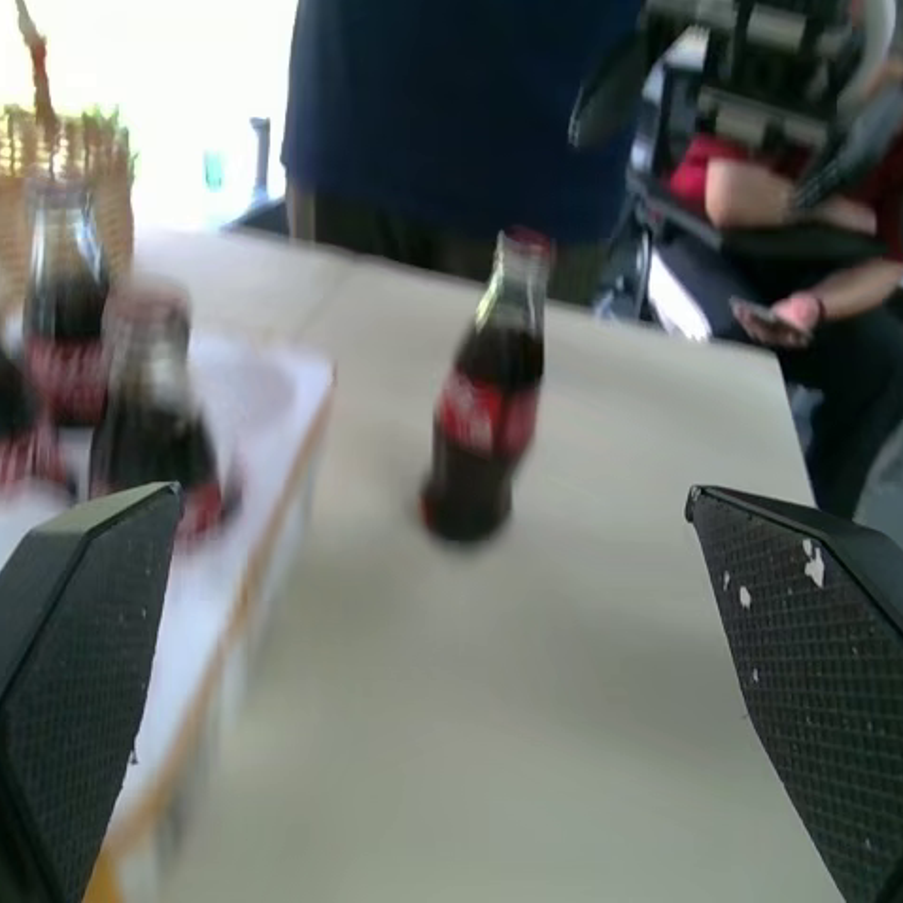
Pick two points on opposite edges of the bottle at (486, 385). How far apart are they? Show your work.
True span ~ 4.3 cm
Opposite edges: (449, 379), (536, 394)
Span in the image = sqrt((536 - 449)**2 + (394 - 379)**2) = 88 px
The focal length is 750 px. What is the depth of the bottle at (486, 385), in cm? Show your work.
Distance from the camera = focal length * true span / span in the image = 750 * 4.3 / 88 = 36.6 cm
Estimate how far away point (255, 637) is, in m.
0.331
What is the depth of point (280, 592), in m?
0.381
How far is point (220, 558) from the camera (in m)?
0.270
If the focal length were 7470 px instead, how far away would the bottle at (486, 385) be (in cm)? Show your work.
Distance from the camera = focal length * true span / span in the image = 7470 * 4.3 / 88 = 365.0 cm
